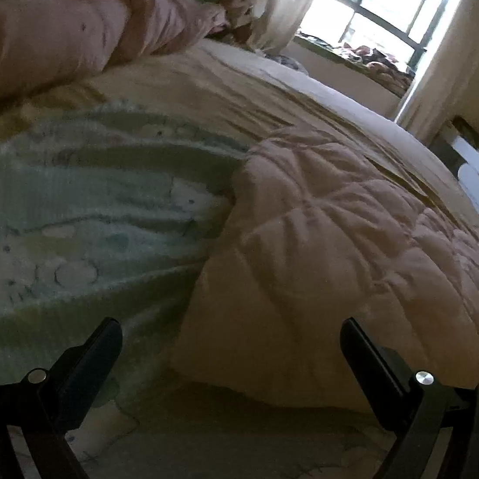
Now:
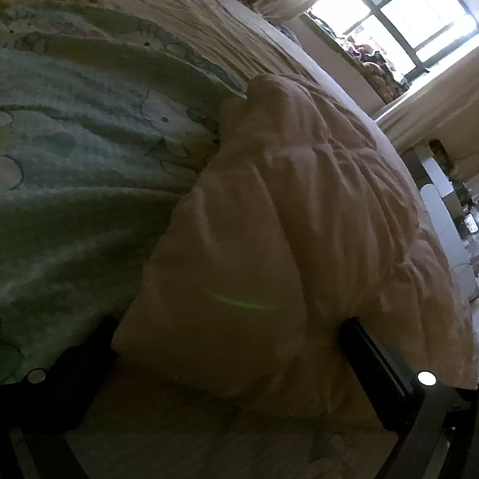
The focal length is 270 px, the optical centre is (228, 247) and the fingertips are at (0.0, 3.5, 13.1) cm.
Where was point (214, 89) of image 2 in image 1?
[224, 163]
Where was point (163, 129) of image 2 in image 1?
[191, 210]
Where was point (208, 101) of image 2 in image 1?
[221, 175]
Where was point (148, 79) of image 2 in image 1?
[168, 168]
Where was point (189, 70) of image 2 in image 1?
[199, 151]
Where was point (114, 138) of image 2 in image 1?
[156, 228]
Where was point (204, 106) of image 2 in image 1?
[219, 180]
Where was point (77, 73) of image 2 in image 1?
[111, 178]
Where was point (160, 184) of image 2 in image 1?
[197, 257]
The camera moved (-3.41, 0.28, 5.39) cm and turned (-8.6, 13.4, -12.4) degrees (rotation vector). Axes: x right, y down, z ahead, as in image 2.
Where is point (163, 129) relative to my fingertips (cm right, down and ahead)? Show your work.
Same point in image 1: (191, 210)
Lens distortion: too large to triangulate
Estimated depth ≈ 19.4 cm
Right of the camera ≈ -5.1 cm
Down from the camera ≈ -9.3 cm
Offset = (right, down, depth) − fingertips = (-5.1, -9.3, 19.4) − (0.0, 3.5, 13.1) = (-5.1, -12.8, 6.3) cm
Would closing now pinch that exact spot? no
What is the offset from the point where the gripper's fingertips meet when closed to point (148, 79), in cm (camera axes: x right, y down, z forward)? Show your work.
Same point in image 1: (168, 168)
Lens distortion: too large to triangulate
Estimated depth ≈ 21.1 cm
Right of the camera ≈ -7.6 cm
Down from the camera ≈ -15.9 cm
Offset = (right, down, depth) − fingertips = (-7.6, -15.9, 21.1) − (0.0, 3.5, 13.1) = (-7.6, -19.4, 8.0) cm
Would closing now pinch that exact spot? no
